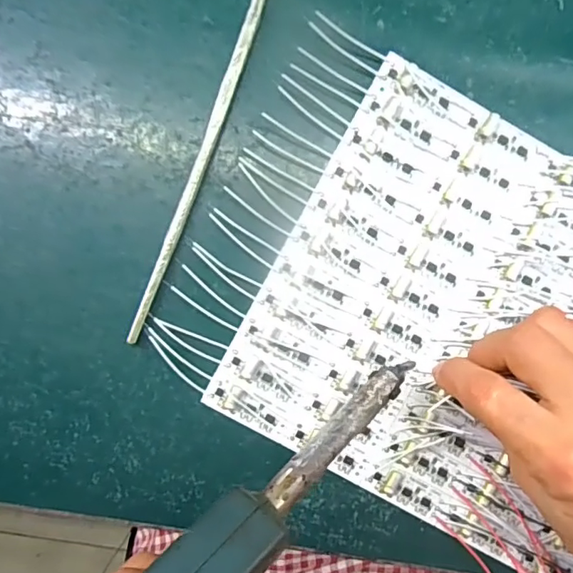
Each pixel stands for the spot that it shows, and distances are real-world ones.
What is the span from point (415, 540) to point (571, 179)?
201 mm

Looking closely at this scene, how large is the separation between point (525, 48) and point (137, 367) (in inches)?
9.91

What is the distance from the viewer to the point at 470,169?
0.274 m

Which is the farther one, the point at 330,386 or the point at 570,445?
the point at 330,386

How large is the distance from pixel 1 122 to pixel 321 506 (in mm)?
244

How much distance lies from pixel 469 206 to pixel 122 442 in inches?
8.45

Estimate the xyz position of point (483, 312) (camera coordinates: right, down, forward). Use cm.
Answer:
(10.2, 1.5, 26.6)

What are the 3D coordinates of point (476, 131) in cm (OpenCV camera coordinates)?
(9.6, -7.4, 27.4)

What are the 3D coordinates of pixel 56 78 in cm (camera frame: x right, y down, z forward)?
(-10.7, -9.4, 28.5)

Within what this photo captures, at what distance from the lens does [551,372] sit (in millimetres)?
202

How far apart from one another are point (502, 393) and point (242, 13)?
21.6cm

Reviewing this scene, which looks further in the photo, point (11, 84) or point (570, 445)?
point (11, 84)

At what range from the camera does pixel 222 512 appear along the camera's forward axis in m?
0.176

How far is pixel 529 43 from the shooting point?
27.9cm

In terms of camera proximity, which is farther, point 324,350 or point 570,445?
point 324,350

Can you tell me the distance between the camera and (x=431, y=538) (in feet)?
0.857

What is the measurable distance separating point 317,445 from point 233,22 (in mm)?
206

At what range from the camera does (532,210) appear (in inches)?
10.63

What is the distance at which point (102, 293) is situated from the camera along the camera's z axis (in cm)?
27.9

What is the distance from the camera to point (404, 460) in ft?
0.853

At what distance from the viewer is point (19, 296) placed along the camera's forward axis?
0.283 m
